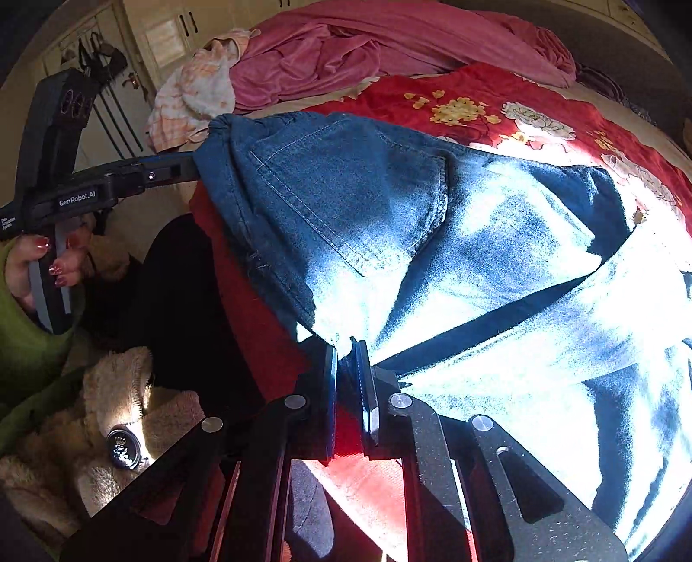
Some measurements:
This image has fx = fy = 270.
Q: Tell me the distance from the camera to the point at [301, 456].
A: Looking through the camera, the point at [301, 456] is about 6.3 cm away.
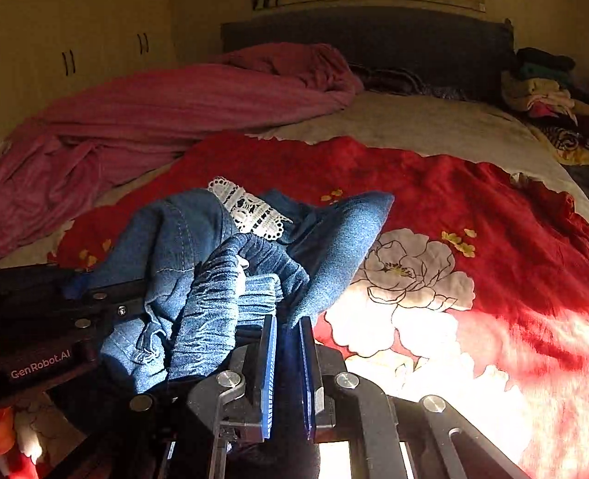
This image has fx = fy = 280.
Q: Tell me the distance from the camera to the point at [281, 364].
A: Looking through the camera, the point at [281, 364] is about 10.6 cm away.
